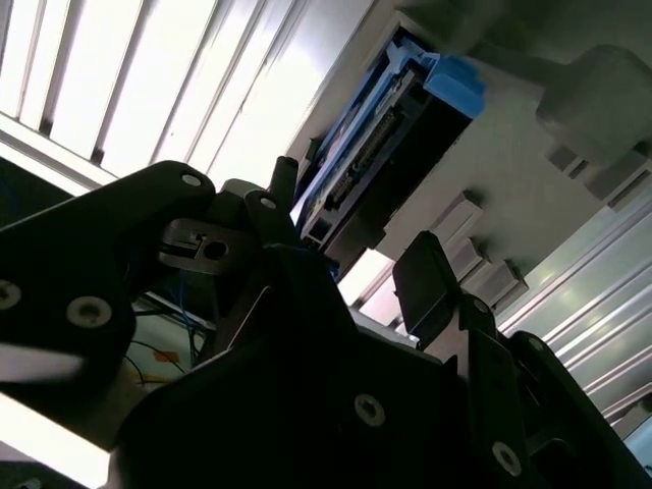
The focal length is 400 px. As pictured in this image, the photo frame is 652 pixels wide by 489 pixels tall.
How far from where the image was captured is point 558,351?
0.359 metres

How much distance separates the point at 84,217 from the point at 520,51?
250 mm

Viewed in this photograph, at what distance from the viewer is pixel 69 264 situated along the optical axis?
6.9 centimetres

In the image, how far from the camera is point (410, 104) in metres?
0.117

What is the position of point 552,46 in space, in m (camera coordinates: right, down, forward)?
(0.133, -0.115, 0.233)

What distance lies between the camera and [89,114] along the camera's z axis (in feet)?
0.934

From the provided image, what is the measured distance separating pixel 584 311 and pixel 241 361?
352mm

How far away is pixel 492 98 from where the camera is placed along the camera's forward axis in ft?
0.820

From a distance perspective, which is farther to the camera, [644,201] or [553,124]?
[644,201]

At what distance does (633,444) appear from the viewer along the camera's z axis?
354 mm

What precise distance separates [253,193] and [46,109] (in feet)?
0.854

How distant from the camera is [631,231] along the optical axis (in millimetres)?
293

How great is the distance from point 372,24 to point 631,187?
19.1 centimetres

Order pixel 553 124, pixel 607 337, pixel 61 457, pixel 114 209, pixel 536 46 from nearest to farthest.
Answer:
1. pixel 61 457
2. pixel 114 209
3. pixel 553 124
4. pixel 536 46
5. pixel 607 337

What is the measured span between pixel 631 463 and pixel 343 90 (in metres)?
0.228

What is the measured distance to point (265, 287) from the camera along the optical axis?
0.301 feet

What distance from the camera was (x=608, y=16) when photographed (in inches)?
8.80

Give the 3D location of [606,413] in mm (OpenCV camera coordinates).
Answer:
(278, 169, 393)

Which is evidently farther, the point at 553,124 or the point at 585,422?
the point at 553,124

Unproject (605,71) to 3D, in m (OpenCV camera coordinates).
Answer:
(0.083, -0.050, 0.118)

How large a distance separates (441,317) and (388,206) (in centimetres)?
3.9

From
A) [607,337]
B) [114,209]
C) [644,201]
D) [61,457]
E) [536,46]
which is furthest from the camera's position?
[607,337]

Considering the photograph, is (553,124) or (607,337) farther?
(607,337)
